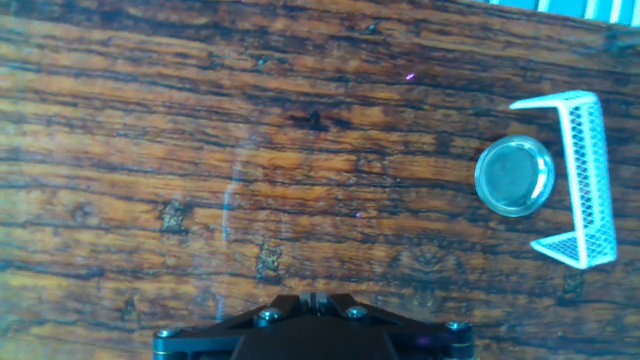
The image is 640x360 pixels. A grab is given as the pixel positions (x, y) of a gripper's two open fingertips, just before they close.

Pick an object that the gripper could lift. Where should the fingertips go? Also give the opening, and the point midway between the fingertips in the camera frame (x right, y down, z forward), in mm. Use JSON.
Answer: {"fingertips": [[522, 192], [609, 172]], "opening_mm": 66, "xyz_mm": [173, 5, 323]}

